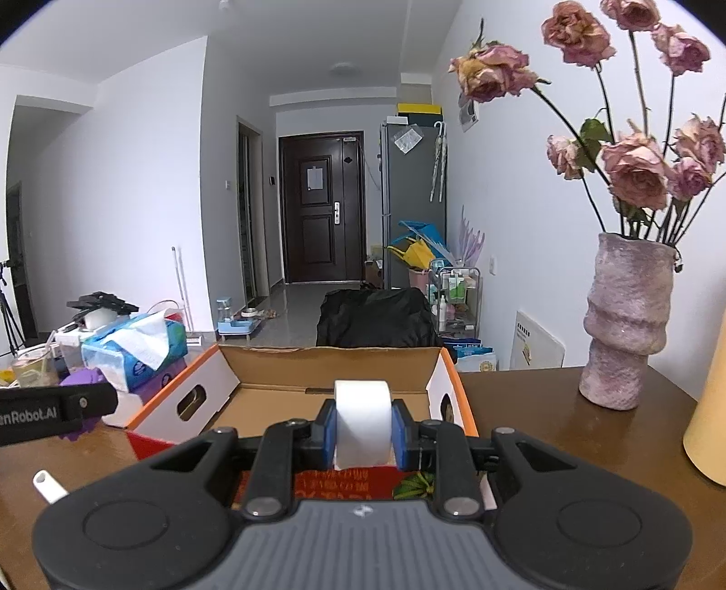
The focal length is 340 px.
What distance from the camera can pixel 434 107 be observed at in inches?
99.58

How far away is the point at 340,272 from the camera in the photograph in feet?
15.221

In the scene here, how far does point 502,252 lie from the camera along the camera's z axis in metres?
1.540

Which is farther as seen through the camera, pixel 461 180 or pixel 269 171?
pixel 269 171

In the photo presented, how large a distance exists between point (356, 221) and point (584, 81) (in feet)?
12.900

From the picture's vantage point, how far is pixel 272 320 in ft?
10.391

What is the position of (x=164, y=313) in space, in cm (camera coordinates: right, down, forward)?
(-25.5, -1.8, 37.6)

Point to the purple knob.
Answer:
[83, 379]

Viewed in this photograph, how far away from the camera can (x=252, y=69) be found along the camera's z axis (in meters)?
2.715

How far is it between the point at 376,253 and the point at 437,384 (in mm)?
4153

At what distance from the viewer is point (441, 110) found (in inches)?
98.90

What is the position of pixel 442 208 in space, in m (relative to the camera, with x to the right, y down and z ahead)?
(0.674, -1.025, 2.741)

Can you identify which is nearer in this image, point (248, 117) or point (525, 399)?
point (525, 399)

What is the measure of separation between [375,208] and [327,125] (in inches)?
53.40

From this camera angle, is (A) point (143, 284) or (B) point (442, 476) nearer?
(B) point (442, 476)

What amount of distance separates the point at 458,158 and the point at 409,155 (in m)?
0.559

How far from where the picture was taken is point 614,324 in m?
0.351

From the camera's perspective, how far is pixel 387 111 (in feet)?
12.637
